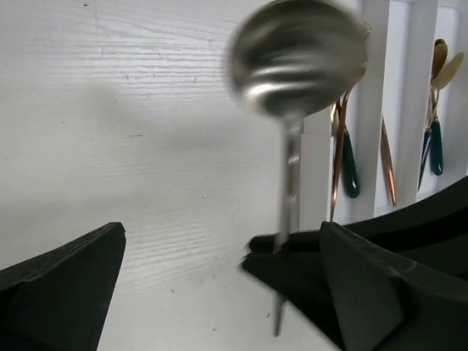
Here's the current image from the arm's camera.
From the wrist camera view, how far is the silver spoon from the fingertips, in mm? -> approximately 92 millimetres
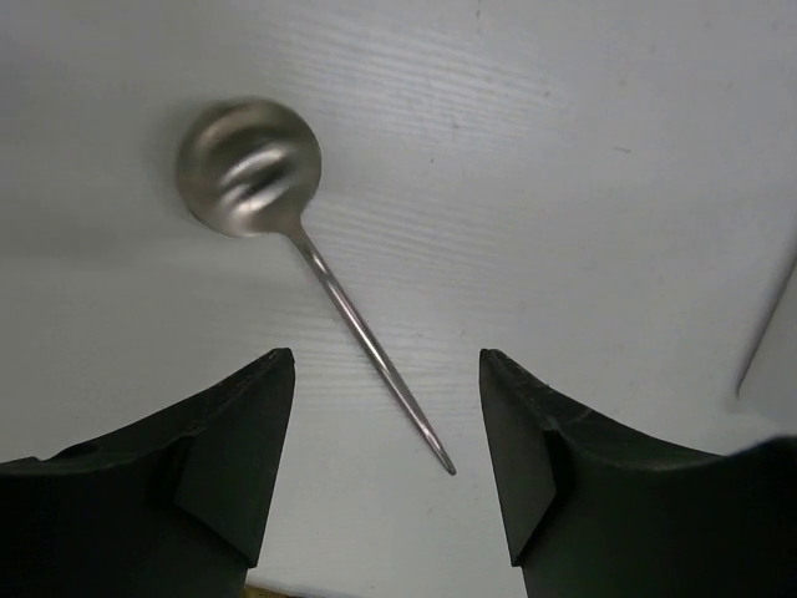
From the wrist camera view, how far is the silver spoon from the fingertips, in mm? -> approximately 78 millimetres
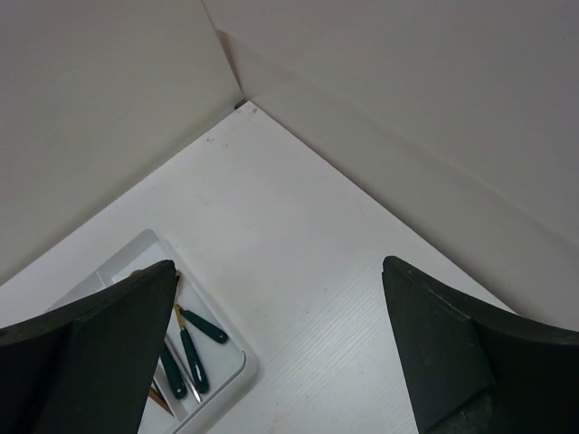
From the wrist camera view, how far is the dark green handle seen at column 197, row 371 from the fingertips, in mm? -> approximately 347 millimetres
